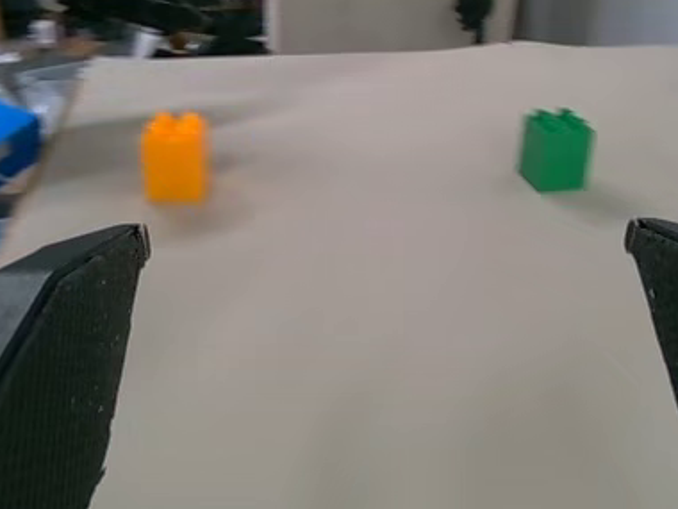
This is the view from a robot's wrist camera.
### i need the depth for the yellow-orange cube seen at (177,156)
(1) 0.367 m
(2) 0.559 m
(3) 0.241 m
1

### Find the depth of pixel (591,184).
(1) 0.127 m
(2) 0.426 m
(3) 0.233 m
2

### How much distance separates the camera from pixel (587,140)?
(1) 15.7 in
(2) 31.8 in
1

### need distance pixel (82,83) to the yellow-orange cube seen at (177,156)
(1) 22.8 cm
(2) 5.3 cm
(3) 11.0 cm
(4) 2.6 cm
1

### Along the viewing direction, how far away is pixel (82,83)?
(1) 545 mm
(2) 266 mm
1

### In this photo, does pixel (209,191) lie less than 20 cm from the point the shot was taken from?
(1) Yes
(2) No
2

